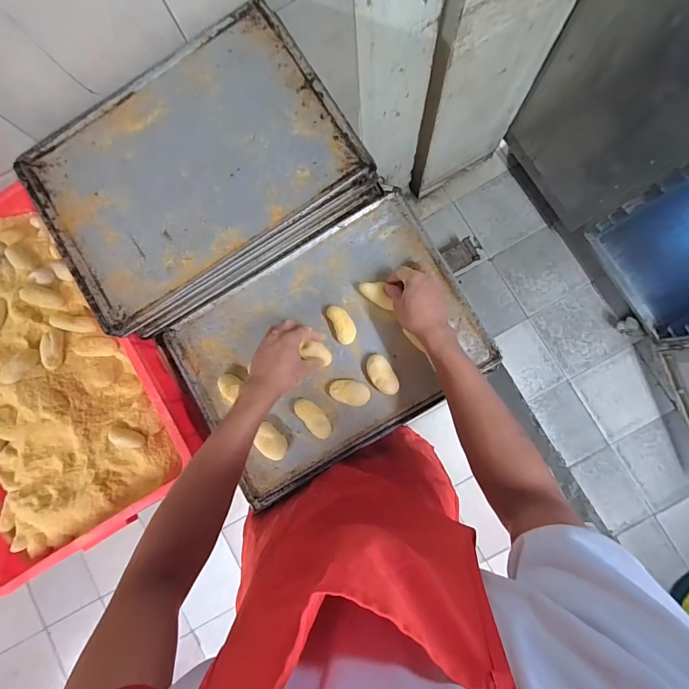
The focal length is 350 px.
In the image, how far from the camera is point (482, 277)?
57.08 inches

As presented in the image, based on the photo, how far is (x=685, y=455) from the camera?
4.314 feet

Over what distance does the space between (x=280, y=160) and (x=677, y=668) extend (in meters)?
0.626

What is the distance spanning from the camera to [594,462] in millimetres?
1358

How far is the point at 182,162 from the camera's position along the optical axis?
548 millimetres

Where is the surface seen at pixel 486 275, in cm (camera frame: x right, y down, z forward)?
(58.0, -28.2, 143.9)

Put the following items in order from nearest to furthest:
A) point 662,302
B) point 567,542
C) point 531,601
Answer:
1. point 531,601
2. point 567,542
3. point 662,302

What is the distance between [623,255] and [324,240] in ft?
4.380

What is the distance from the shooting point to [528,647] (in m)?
0.208

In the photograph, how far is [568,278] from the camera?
4.744 feet

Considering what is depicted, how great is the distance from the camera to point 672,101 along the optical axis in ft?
2.866

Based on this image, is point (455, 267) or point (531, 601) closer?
point (531, 601)

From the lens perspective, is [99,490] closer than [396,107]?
Yes

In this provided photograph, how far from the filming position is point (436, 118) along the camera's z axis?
1.073 meters

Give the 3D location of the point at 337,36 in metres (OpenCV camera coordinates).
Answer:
(-0.014, -0.606, 0.693)

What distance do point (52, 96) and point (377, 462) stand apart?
750 millimetres

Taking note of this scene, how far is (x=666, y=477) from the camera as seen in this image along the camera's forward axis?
1325mm

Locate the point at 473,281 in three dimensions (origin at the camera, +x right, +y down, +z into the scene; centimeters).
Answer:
(53.6, -26.0, 146.2)

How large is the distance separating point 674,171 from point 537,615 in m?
1.220

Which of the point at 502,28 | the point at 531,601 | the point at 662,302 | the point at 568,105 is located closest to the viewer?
the point at 531,601

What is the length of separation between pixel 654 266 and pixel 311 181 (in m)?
1.437

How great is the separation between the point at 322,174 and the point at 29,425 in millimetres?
660
